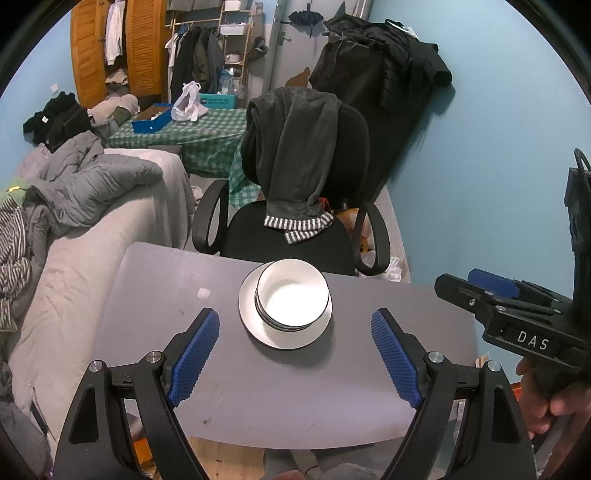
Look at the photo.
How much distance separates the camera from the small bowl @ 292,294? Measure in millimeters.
Roughly 337 millimeters.
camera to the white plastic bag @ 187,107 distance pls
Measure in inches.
It's 50.4 inches away.
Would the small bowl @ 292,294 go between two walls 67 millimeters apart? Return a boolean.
false
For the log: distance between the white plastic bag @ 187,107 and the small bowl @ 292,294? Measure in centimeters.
About 164.4 centimeters, straight-line.
